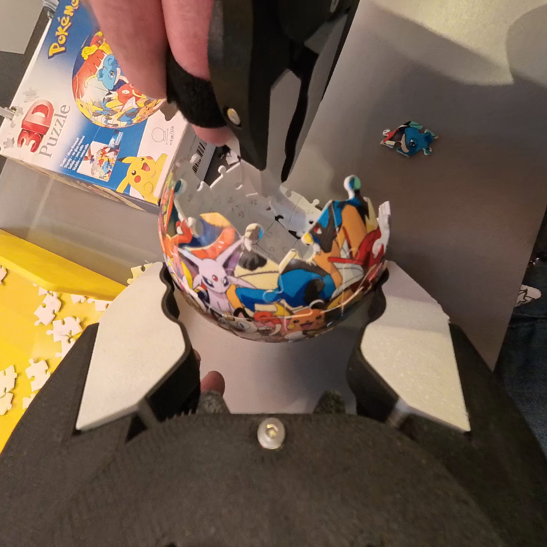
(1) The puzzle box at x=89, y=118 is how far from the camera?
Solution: 0.210 meters.
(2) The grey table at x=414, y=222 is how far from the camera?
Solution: 0.188 meters.
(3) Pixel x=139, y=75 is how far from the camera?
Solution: 0.085 meters.
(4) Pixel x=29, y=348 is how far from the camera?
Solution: 0.258 meters.
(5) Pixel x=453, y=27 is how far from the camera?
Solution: 0.197 meters.
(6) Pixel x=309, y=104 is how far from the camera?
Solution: 0.121 meters.
